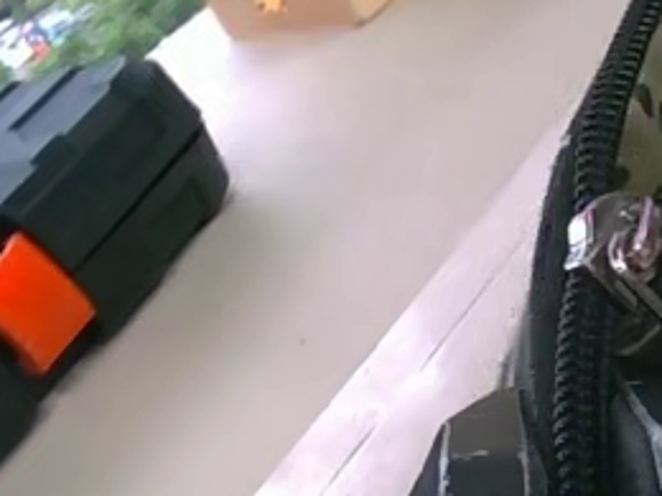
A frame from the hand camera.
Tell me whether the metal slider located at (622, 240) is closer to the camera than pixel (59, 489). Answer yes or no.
yes
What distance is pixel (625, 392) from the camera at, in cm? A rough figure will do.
I'd say 8 cm.
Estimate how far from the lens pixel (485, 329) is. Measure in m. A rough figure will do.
It's about 0.26 m away.
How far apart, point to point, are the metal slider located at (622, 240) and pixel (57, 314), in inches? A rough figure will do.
It comes to 11 in.
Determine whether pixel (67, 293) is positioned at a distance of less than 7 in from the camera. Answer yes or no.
no
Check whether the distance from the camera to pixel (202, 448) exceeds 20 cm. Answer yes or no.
yes
